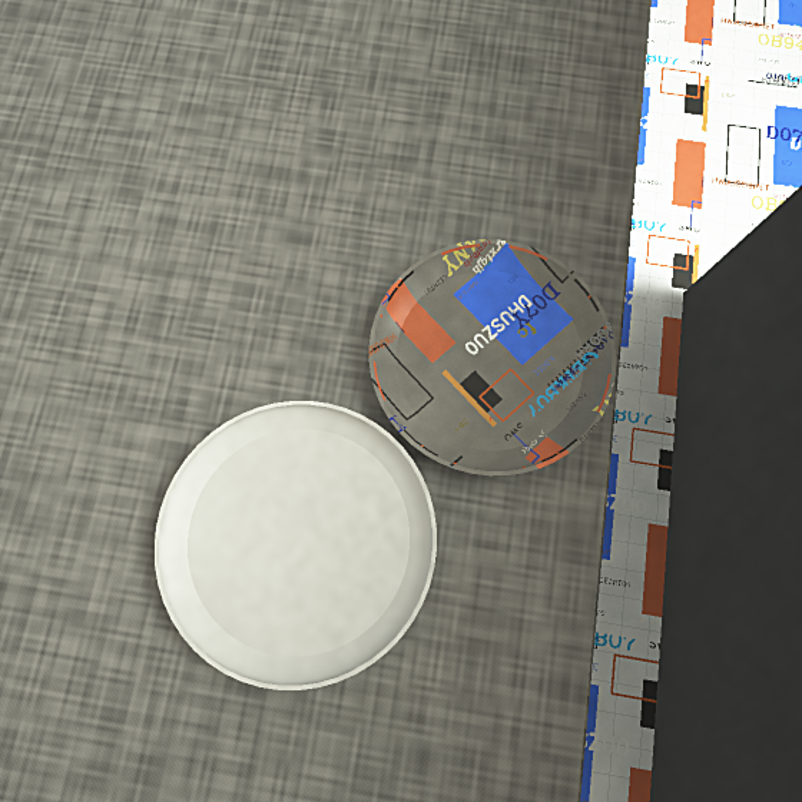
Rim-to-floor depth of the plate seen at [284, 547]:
1.1 cm
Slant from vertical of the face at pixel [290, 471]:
90 deg
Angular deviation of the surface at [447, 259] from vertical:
51 deg
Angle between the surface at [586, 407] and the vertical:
54 deg
